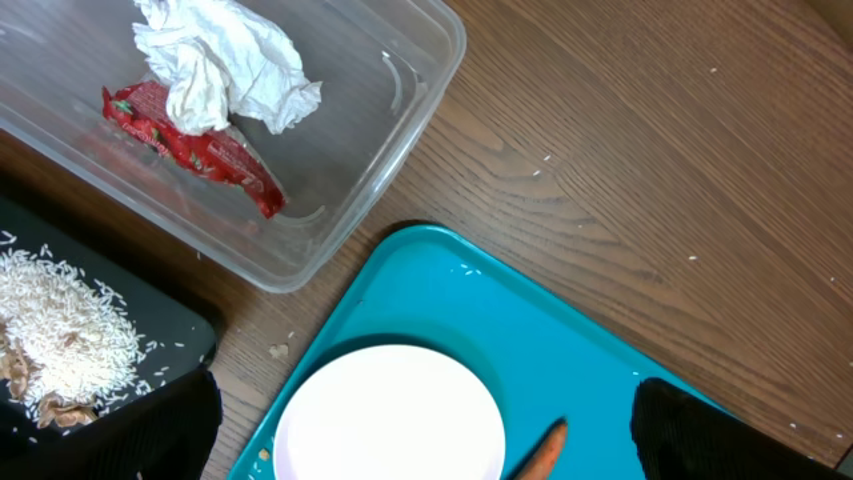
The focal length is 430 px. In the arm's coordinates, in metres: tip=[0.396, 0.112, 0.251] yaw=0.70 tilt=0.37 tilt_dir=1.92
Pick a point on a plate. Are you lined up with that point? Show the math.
Plate: at (392, 415)
Spot straight below the gripper: (385, 249)
Gap right in the picture ≈ 0.006 m
Gap up in the picture ≈ -0.139 m
Picture right, in the arm's axes = (cos(yaw), sin(yaw)) = (cos(0.70), sin(0.70)) = (0.765, 0.644)
Picture up, in the arm's axes = (-sin(yaw), cos(yaw)) = (-0.644, 0.765)
Move = gap right * picture right + gap up * picture up = 0.006 * (0.765, 0.644) + (-0.139) * (-0.644, 0.765) = (0.094, -0.102) m
Goal = tip + move = (0.396, 0.112) + (0.094, -0.102) = (0.490, 0.010) m
Distance to move = sqrt(0.094^2 + (-0.102)^2) = 0.139 m
Lined up (within 0.02 m)? 0.139 >= 0.02, so no
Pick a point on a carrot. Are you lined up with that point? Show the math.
Carrot: at (549, 455)
Spot straight below the gripper: (385, 249)
Gap right in the picture ≈ 0.142 m
Gap up in the picture ≈ -0.181 m
Picture right, in the arm's axes = (cos(yaw), sin(yaw)) = (cos(0.70), sin(0.70)) = (0.765, 0.644)
Picture up, in the arm's axes = (-sin(yaw), cos(yaw)) = (-0.644, 0.765)
Move = gap right * picture right + gap up * picture up = 0.142 * (0.765, 0.644) + (-0.181) * (-0.644, 0.765) = (0.225, -0.047) m
Goal = tip + move = (0.396, 0.112) + (0.225, -0.047) = (0.621, 0.065) m
Distance to move = sqrt(0.225^2 + (-0.047)^2) = 0.230 m
Lined up (within 0.02 m)? 0.230 >= 0.02, so no
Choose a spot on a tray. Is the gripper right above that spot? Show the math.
Tray: at (436, 298)
Spot straight below the gripper: (385, 249)
Gap right in the picture ≈ 0.042 m
Gap up in the picture ≈ -0.042 m
Picture right, in the arm's axes = (cos(yaw), sin(yaw)) = (cos(0.70), sin(0.70)) = (0.765, 0.644)
Picture up, in the arm's axes = (-sin(yaw), cos(yaw)) = (-0.644, 0.765)
Move = gap right * picture right + gap up * picture up = 0.042 * (0.765, 0.644) + (-0.042) * (-0.644, 0.765) = (0.059, -0.005) m
Goal = tip + move = (0.396, 0.112) + (0.059, -0.005) = (0.455, 0.107) m
Distance to move = sqrt(0.059^2 + (-0.005)^2) = 0.059 m
Lined up (within 0.02 m)? 0.059 >= 0.02, so no
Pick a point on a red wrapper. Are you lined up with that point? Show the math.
Red wrapper: at (208, 154)
Spot straight below the gripper: (385, 249)
Gap right in the picture ≈ -0.120 m
Gap up in the picture ≈ 0.068 m
Picture right, in the arm's axes = (cos(yaw), sin(yaw)) = (cos(0.70), sin(0.70)) = (0.765, 0.644)
Picture up, in the arm's axes = (-sin(yaw), cos(yaw)) = (-0.644, 0.765)
Move = gap right * picture right + gap up * picture up = -0.120 * (0.765, 0.644) + 0.068 * (-0.644, 0.765) = (-0.136, -0.025) m
Goal = tip + move = (0.396, 0.112) + (-0.136, -0.025) = (0.260, 0.087) m
Distance to move = sqrt((-0.136)^2 + (-0.025)^2) = 0.138 m
Lined up (within 0.02 m)? 0.138 >= 0.02, so no
